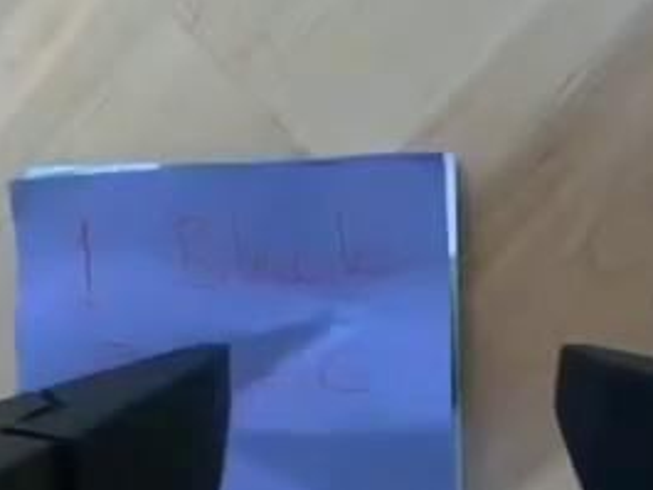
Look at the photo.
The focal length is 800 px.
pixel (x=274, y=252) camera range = 13.6 centimeters
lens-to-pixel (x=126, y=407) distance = 7.6 centimeters
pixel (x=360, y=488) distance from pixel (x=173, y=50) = 8.3 centimeters
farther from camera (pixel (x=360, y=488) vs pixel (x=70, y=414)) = Pixel (x=360, y=488)
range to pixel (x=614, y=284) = 13.1 centimeters
